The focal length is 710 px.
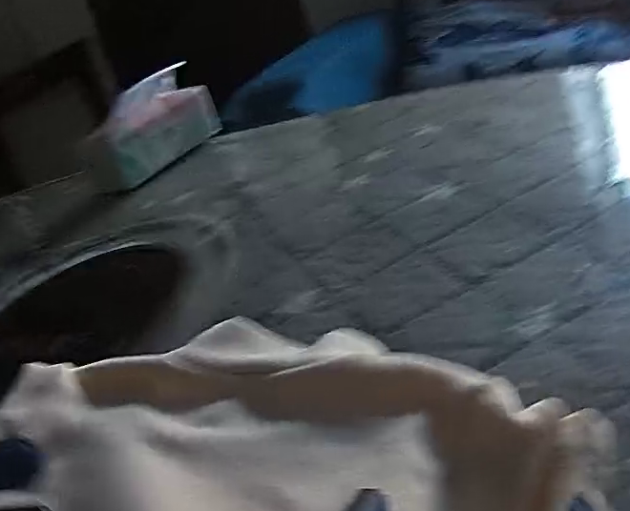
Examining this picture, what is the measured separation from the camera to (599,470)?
0.669ft

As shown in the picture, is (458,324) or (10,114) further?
(10,114)

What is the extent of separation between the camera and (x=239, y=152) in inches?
26.29

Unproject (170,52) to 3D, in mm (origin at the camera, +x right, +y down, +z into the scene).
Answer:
(-605, -812, 2747)

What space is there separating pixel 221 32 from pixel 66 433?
2513 millimetres

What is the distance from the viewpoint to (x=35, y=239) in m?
0.680

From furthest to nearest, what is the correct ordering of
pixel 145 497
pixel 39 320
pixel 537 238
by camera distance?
pixel 39 320 > pixel 537 238 > pixel 145 497

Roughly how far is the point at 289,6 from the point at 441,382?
2273 millimetres

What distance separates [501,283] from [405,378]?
104 mm

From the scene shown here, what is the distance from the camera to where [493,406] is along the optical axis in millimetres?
207

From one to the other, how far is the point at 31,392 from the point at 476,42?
1568 millimetres

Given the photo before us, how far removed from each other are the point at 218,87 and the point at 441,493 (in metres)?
2.652

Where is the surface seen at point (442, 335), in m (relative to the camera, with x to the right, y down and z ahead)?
(0.055, 0.034, 0.300)

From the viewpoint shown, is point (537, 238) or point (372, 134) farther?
point (372, 134)

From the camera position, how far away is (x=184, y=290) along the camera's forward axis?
17.41 inches

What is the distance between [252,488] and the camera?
0.225 metres

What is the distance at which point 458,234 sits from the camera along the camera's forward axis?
0.373 meters

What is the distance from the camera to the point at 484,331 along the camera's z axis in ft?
0.956

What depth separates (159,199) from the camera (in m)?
0.625

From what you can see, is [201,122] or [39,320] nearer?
[39,320]

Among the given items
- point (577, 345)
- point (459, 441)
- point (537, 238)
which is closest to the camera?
point (459, 441)

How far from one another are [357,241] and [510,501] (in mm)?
237

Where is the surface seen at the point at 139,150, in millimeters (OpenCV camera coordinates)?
(-174, -104, 680)
